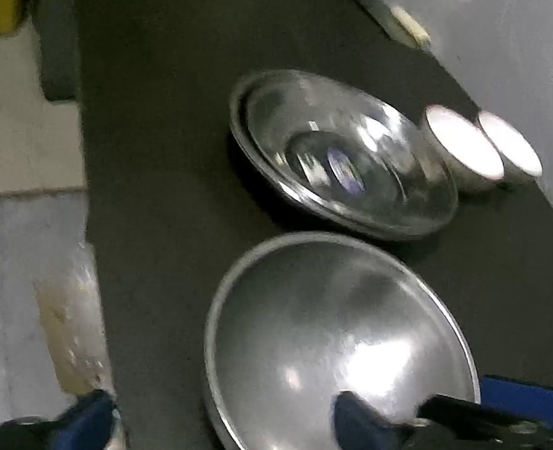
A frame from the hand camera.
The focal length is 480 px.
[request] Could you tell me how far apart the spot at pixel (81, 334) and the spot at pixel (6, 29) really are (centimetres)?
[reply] 149.2 centimetres.
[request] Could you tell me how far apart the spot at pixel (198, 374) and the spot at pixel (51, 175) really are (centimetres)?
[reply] 115.7 centimetres.
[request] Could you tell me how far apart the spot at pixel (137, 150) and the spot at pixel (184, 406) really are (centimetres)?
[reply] 16.5 centimetres.
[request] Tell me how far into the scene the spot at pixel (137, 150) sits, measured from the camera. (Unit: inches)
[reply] 11.3 inches.
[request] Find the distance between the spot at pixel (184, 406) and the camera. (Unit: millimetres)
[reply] 192 millimetres.
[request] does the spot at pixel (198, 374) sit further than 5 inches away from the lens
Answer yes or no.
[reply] Yes.
